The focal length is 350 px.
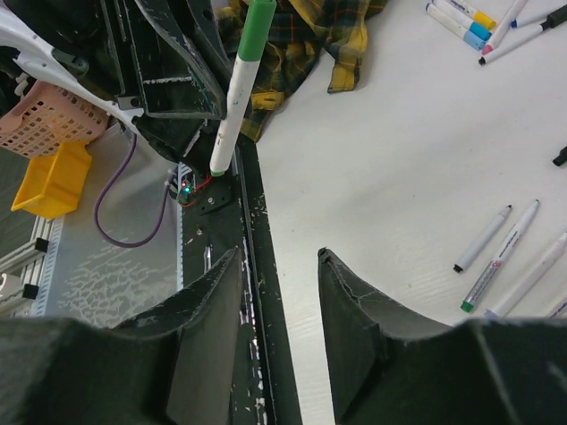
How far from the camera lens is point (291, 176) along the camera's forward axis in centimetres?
51.1

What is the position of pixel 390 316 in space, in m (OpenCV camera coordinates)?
(0.024, 0.023, 0.078)

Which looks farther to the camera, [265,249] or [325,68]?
[325,68]

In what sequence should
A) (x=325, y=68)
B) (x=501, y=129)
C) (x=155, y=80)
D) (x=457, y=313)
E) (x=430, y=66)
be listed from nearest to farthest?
(x=155, y=80) → (x=457, y=313) → (x=501, y=129) → (x=430, y=66) → (x=325, y=68)

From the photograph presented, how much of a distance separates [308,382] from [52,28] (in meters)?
0.407

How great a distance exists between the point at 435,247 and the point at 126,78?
12.87 inches

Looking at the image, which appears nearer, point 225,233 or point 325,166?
point 325,166

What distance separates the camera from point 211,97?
20.2 cm

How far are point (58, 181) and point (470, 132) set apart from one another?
772mm

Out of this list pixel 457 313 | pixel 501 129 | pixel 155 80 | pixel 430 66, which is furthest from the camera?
pixel 430 66

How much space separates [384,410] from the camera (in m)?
0.064

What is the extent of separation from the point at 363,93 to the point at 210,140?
24.5cm

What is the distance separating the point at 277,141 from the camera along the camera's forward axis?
1.818 ft

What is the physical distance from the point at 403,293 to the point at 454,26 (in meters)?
0.364

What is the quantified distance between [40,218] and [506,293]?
3.117 ft

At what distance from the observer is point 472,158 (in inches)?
15.32

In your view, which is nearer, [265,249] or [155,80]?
[155,80]

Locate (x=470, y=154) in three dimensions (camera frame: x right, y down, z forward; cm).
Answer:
(21.2, -6.6, 39.2)

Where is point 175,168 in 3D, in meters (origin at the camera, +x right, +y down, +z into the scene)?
(-0.201, -0.082, 0.651)

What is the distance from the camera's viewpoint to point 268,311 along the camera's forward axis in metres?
0.442

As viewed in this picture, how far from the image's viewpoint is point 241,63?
179mm

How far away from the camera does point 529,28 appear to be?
42.0 cm

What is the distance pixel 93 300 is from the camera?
607mm
